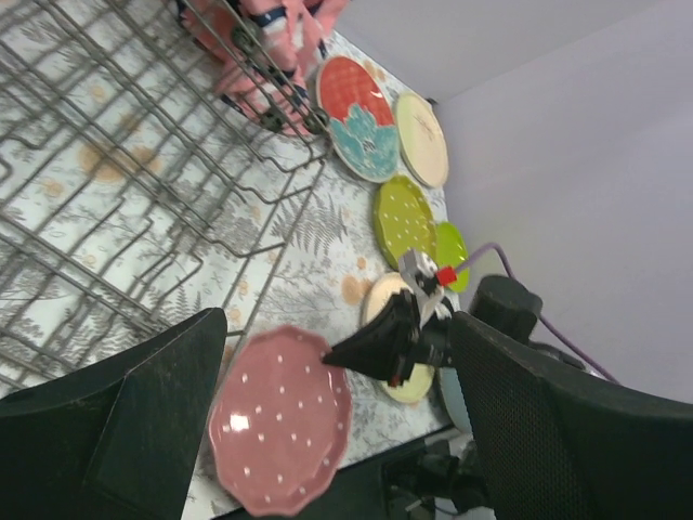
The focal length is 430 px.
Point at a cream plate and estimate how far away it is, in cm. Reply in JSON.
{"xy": [425, 151], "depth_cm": 90.5}
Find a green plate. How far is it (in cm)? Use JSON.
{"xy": [403, 216], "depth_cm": 78.2}
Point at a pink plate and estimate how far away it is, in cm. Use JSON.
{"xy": [279, 421], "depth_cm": 47.4}
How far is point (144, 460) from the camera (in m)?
0.09
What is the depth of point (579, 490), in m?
0.07
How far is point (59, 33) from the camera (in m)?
0.38
